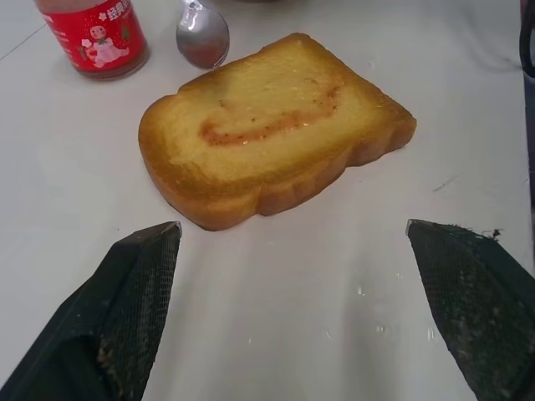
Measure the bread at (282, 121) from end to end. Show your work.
Physical span ≈ 13.3 cm
Opposite edges: (159, 190), (361, 78)
Span in the image = √((361 - 159)² + (190 - 78)²) = 231 px
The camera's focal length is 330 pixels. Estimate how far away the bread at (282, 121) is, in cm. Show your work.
Distance = focal length · physical span / span in the image = 330 · 13.3 / 231 = 19.0 cm
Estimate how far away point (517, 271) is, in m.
0.063
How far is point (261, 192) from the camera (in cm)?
15.8
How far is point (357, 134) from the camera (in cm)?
17.1
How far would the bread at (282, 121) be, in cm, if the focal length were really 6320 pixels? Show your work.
Distance = focal length · physical span / span in the image = 6320 · 13.3 / 231 = 363.9 cm
